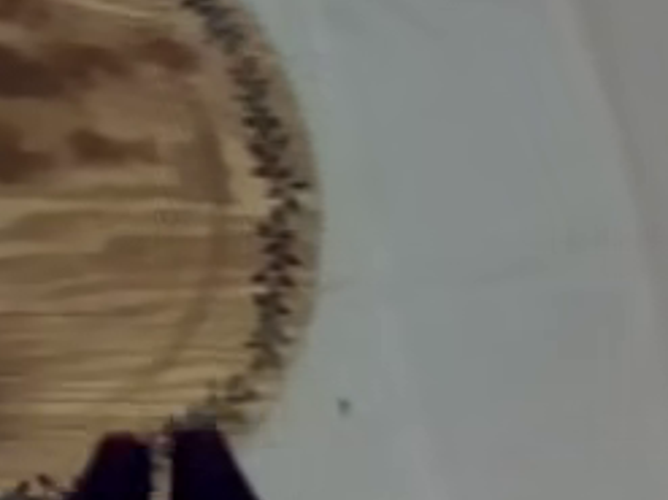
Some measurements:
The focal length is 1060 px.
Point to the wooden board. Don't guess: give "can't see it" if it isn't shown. (77, 255)
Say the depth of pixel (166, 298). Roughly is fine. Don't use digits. forty-five centimetres
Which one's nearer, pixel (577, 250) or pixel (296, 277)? pixel (296, 277)
